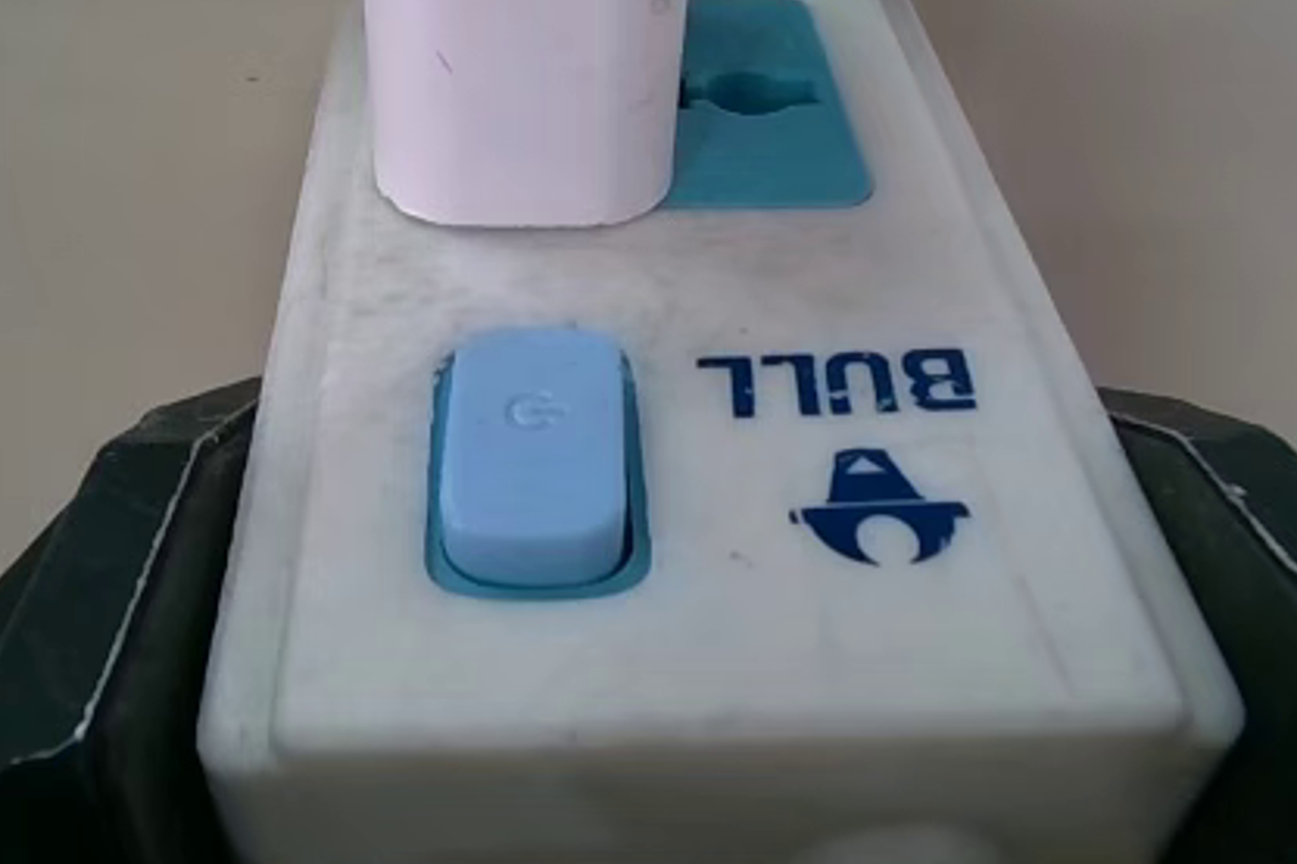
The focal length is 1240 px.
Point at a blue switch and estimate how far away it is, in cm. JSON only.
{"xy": [531, 488], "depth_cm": 6.9}
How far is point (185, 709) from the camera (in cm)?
6.5
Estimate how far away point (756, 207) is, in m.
0.09
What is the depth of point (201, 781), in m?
0.07
